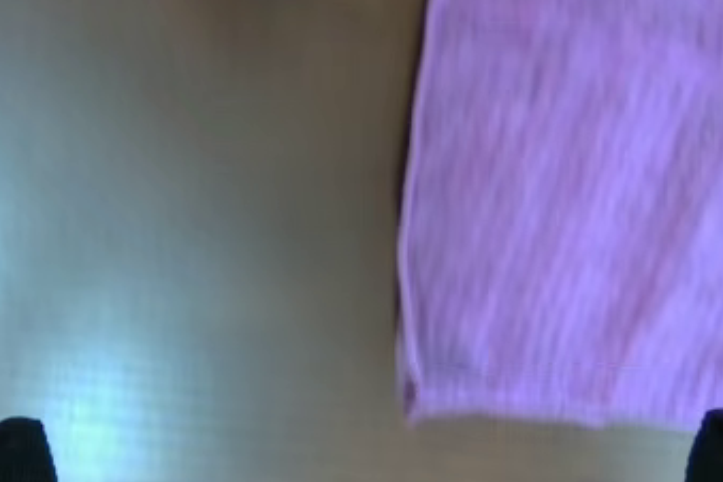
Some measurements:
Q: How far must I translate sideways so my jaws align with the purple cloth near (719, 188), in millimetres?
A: 144 millimetres right
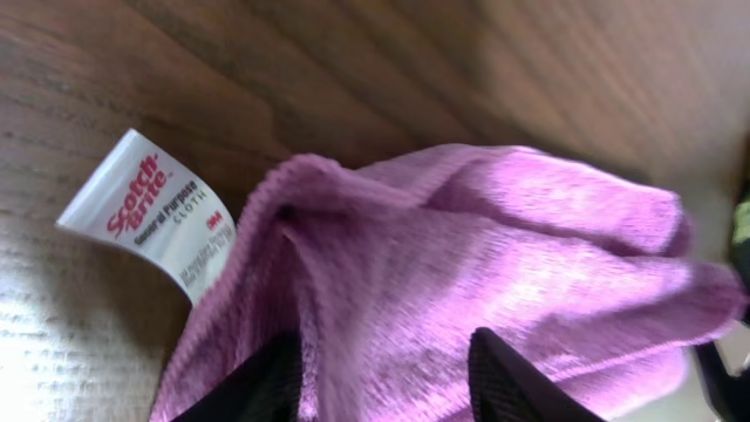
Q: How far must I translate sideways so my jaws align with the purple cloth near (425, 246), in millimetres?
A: 16 millimetres right
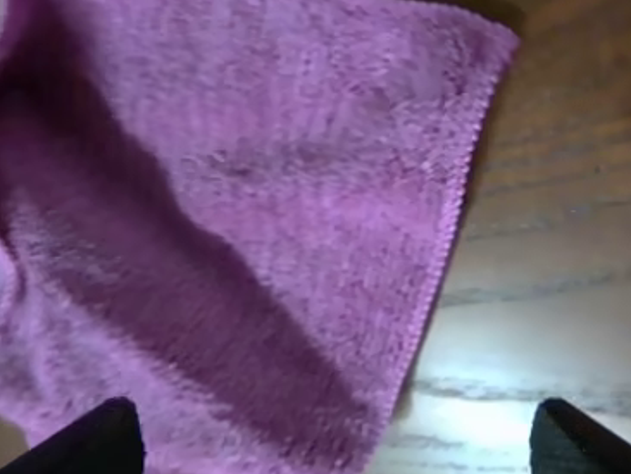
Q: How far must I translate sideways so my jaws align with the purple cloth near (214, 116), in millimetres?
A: 37 millimetres left
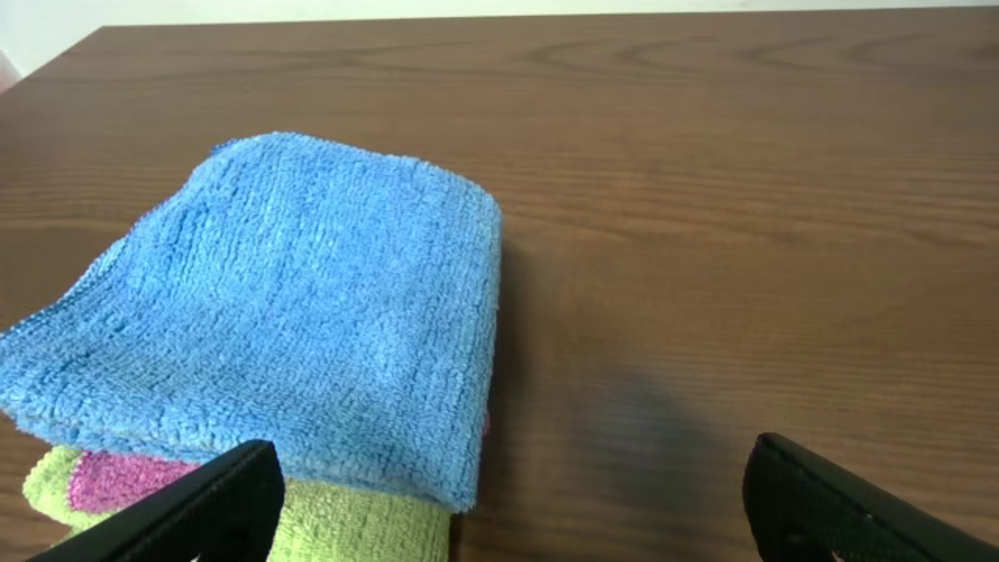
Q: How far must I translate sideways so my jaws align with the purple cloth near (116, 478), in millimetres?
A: 126 millimetres left
